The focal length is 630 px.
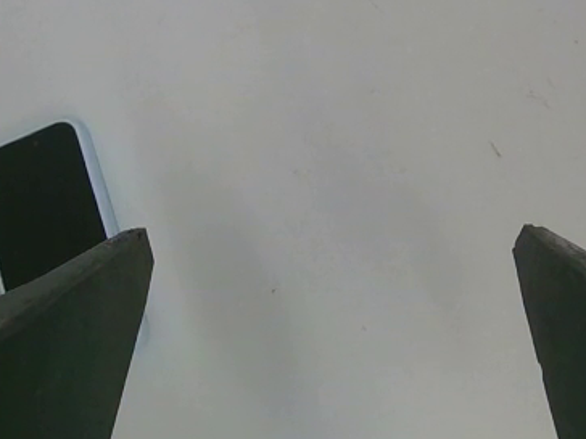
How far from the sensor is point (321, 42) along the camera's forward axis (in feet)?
1.254

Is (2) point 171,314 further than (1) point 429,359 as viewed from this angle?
Yes

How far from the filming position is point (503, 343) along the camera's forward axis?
0.343m

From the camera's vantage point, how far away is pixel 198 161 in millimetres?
387

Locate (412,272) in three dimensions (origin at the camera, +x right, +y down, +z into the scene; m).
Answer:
(0.068, 0.030, 0.356)

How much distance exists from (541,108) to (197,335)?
0.240 m

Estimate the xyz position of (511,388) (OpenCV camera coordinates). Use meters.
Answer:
(0.118, 0.091, 0.340)

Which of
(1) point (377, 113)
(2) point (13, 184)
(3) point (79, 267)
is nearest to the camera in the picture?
(3) point (79, 267)

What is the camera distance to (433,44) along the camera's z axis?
0.369 meters

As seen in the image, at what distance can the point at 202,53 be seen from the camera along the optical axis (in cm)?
39.5

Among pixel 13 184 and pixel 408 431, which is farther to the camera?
pixel 13 184

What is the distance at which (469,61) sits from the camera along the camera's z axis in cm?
36.4

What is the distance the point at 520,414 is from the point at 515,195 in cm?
11.9

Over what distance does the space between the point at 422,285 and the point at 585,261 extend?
0.787 ft

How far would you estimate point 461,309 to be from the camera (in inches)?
13.76

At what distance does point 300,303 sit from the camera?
1.200ft

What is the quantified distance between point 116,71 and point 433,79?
0.201m

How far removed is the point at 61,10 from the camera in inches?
16.44

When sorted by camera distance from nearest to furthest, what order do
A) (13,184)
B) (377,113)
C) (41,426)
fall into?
(41,426) → (377,113) → (13,184)

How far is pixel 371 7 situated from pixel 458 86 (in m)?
0.074

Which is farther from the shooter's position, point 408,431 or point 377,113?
point 377,113

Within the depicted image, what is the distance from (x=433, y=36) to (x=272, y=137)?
0.380 ft

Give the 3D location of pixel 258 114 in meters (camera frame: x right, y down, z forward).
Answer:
(-0.021, -0.064, 0.384)
